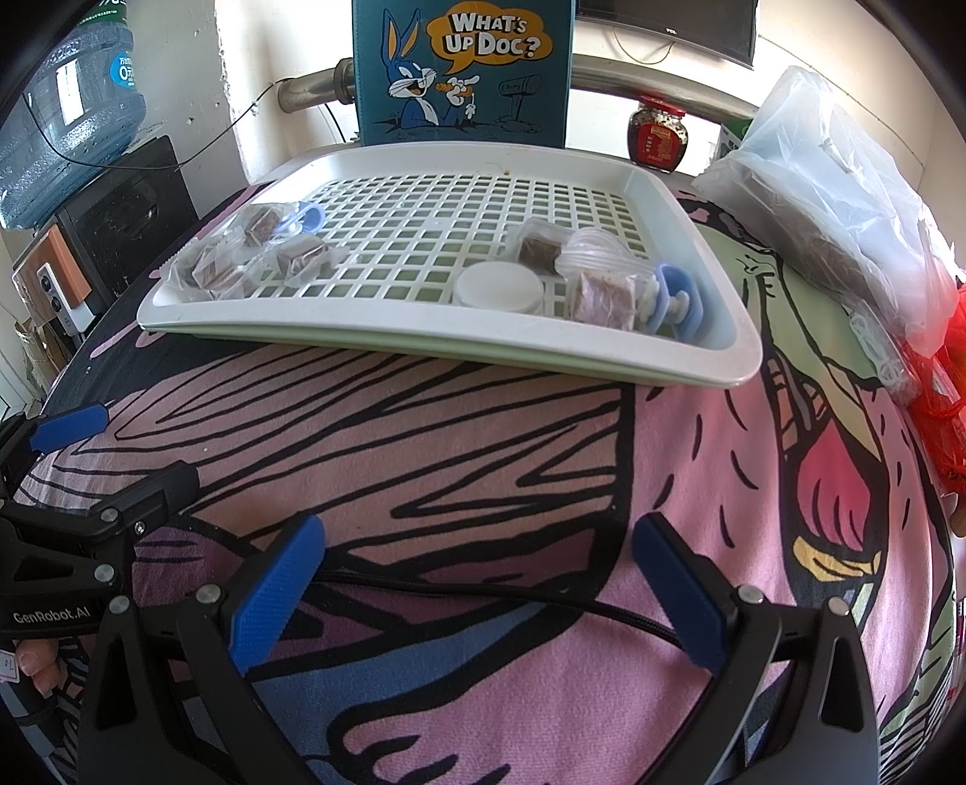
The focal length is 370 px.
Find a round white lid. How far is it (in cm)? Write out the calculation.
Position in the image: (508, 287)
Edge pixels: (456, 281), (543, 291)
Size in the image = √((543 - 456)² + (291 - 281)²) = 88 px
True size ≈ 3.7 cm
Depth = focal length × true size / size in the image = 370 × 3.7 / 88 = 15.6 cm
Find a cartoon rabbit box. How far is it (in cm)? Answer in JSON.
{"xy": [444, 96], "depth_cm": 32.4}
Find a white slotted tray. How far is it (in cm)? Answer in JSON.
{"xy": [417, 211], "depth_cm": 22.8}
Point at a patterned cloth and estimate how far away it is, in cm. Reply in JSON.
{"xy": [434, 470], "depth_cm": 12.7}
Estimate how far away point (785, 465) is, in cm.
12.2
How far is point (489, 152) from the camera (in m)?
0.263
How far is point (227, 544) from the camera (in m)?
0.106
